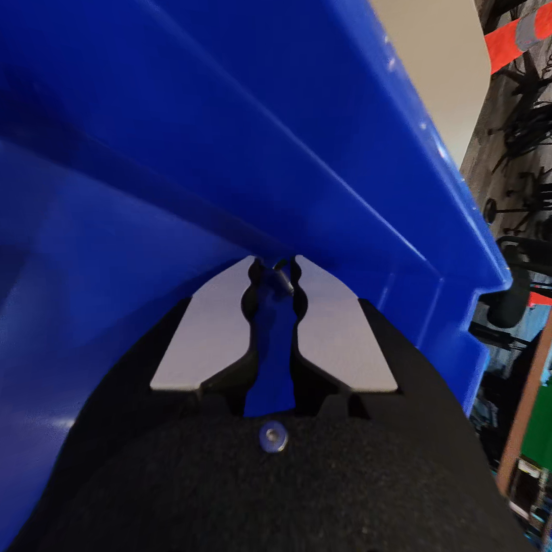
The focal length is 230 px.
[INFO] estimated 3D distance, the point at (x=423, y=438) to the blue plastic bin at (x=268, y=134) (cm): 9
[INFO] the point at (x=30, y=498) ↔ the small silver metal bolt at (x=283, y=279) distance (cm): 16
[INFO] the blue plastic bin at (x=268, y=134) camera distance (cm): 6
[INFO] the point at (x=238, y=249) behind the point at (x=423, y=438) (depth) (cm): 9
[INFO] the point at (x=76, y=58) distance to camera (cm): 6
